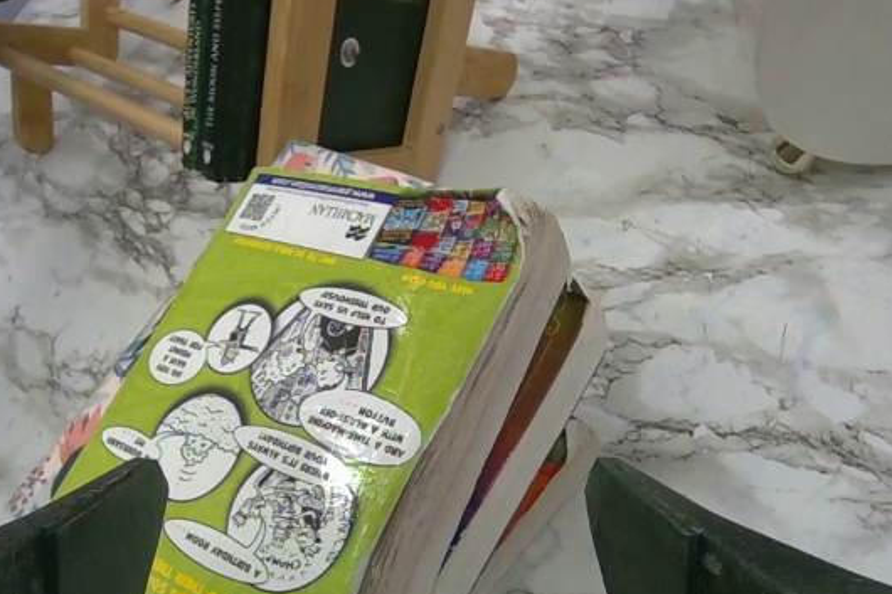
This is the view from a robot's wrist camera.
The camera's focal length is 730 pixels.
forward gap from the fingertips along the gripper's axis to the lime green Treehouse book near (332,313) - 3 in
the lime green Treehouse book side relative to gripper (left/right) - left
